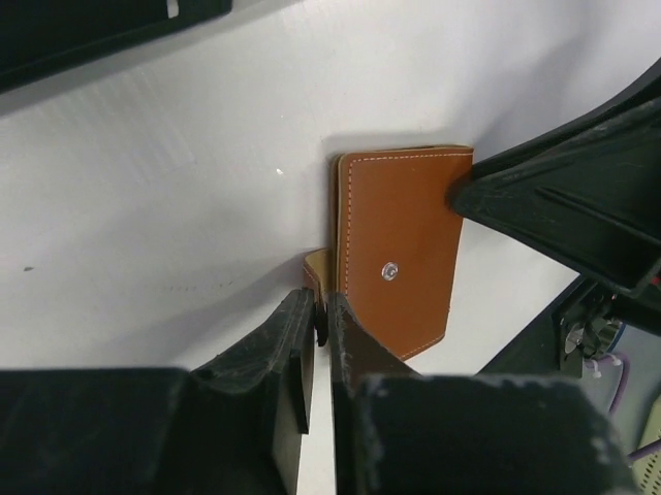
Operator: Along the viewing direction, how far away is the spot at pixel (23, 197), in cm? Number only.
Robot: 11.4
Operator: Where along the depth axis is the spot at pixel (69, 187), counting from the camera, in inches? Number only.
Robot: 4.7
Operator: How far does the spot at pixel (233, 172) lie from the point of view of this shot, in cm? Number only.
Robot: 14.4
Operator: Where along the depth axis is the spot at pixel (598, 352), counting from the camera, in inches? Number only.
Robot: 15.7
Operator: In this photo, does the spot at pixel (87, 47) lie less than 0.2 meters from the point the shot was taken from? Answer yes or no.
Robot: yes
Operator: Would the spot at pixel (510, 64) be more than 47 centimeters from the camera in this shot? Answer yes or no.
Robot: no
